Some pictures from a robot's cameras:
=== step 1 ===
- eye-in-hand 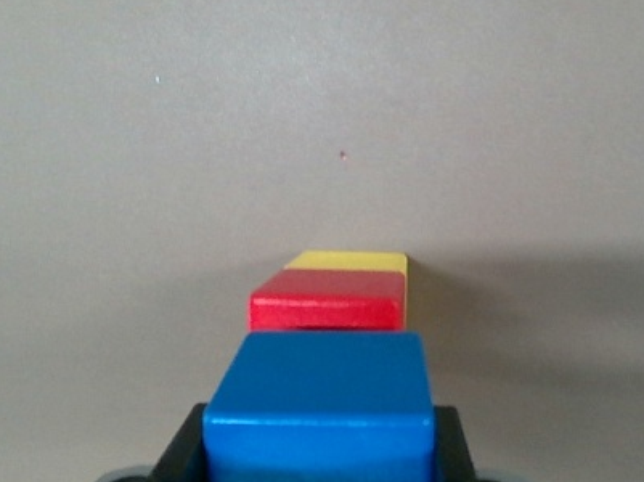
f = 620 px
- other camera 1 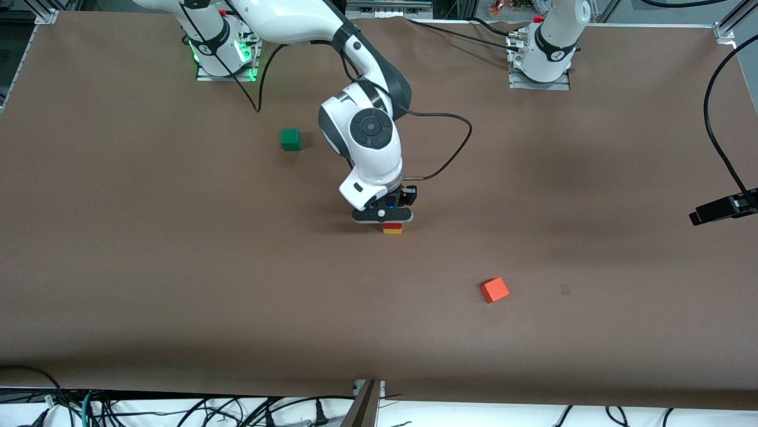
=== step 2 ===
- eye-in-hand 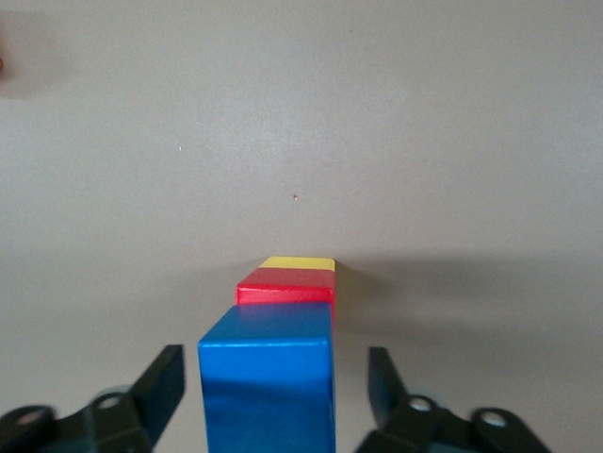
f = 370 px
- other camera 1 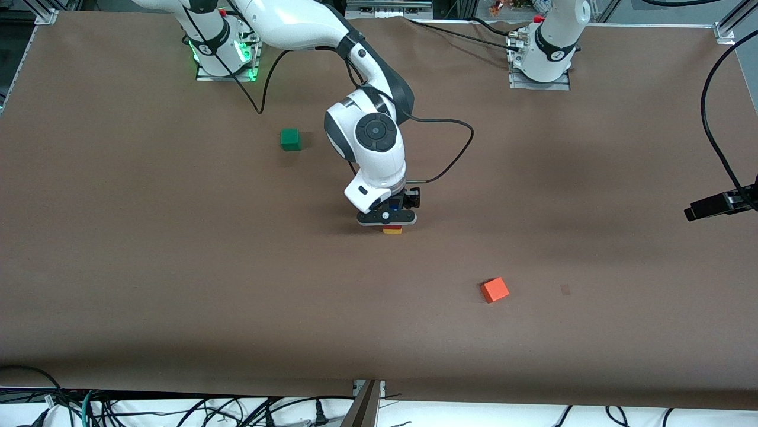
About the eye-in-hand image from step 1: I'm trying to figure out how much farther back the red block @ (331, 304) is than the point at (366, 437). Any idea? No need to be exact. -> I'd say 6 cm.
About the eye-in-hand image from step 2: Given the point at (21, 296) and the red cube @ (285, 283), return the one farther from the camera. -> The point at (21, 296) is farther.
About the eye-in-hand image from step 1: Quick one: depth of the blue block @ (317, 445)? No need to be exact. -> The camera is 14 cm from the blue block @ (317, 445).
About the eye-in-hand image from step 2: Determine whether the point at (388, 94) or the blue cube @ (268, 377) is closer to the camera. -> The blue cube @ (268, 377) is closer to the camera.
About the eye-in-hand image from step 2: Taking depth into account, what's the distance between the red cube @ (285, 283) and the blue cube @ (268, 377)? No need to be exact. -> Straight line: 6 cm.
